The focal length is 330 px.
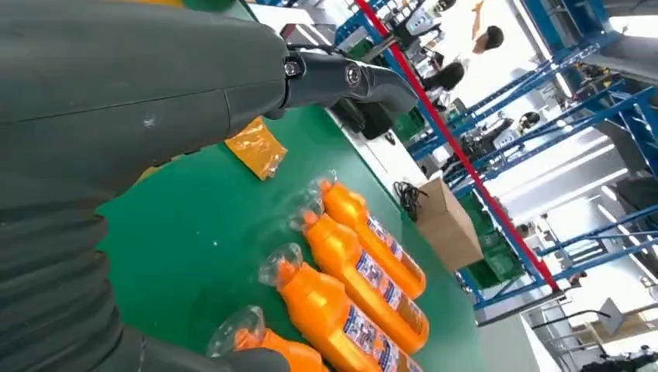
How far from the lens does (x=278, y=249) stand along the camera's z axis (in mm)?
422

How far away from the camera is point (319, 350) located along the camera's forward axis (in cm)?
39.3

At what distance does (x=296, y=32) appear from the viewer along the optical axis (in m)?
0.91

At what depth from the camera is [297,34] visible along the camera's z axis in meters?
0.90
